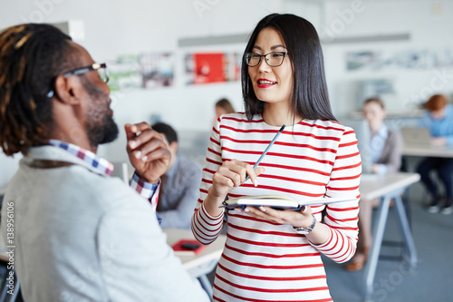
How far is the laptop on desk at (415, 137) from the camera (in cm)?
560.5
